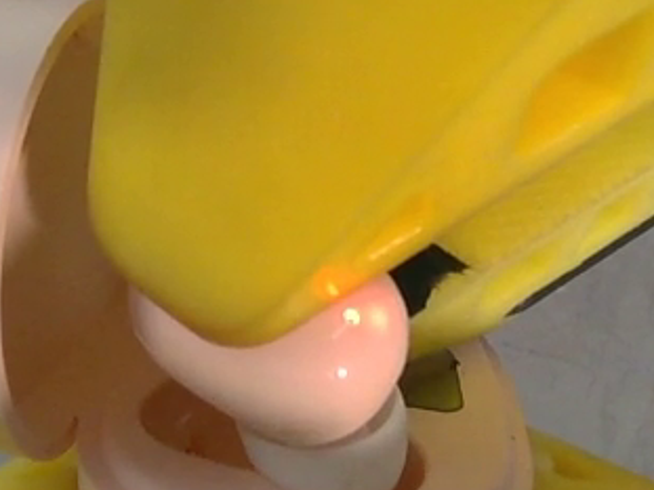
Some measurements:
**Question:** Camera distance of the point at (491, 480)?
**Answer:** 0.065 meters, roughly.

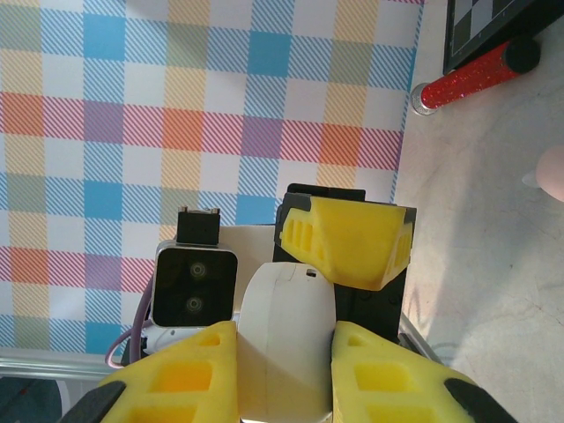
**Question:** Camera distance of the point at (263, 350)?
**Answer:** 0.081 meters, roughly.

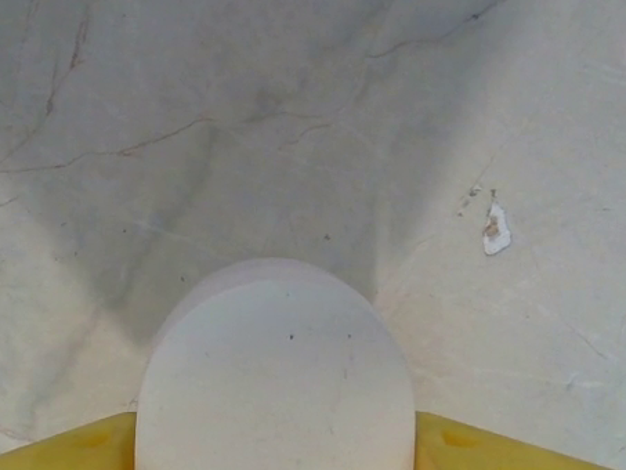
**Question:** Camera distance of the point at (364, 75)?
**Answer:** 0.095 meters, roughly.

